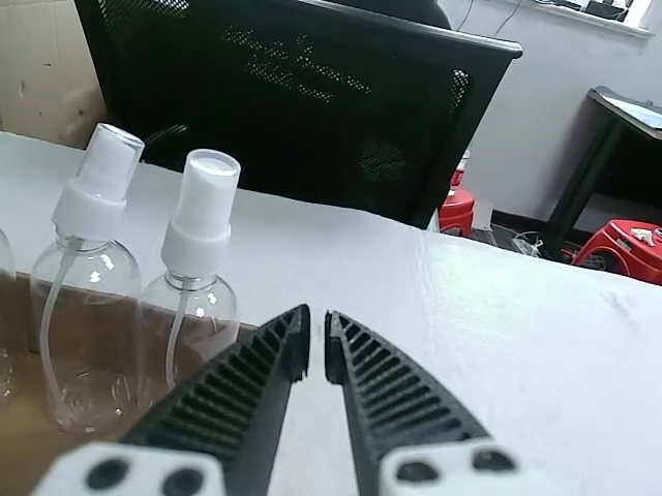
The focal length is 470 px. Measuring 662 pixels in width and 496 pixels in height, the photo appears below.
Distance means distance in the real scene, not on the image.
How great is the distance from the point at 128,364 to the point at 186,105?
43.0 cm

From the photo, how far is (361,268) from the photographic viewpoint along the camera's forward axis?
16.29 inches

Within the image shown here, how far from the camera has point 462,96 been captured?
0.512 meters

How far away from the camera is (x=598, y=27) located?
1512mm

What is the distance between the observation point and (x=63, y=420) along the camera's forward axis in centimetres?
24.3

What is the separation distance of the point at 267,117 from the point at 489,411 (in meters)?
0.422

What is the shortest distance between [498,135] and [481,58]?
4.461ft

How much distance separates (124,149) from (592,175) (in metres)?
1.767

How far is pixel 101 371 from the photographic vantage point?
234 millimetres

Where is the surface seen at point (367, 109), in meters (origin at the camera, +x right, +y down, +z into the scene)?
(0.032, -0.162, 0.544)

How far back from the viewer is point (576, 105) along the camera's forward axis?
1.639 meters

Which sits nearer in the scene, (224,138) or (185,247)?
(185,247)

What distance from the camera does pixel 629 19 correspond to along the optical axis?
4.937 feet

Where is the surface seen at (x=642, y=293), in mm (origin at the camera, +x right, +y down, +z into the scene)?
(319, 49, 494)

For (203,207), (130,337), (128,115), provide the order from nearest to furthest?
(203,207) < (130,337) < (128,115)

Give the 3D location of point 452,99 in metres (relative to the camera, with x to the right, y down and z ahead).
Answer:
(0.124, -0.164, 0.516)

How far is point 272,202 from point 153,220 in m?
0.116

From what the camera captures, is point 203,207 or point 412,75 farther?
point 412,75

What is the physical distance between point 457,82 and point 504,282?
0.219 m

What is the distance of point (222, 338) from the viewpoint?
0.202 meters

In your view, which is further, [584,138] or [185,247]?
[584,138]

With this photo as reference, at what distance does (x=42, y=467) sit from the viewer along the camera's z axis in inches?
9.08

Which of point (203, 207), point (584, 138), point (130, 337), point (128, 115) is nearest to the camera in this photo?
point (203, 207)
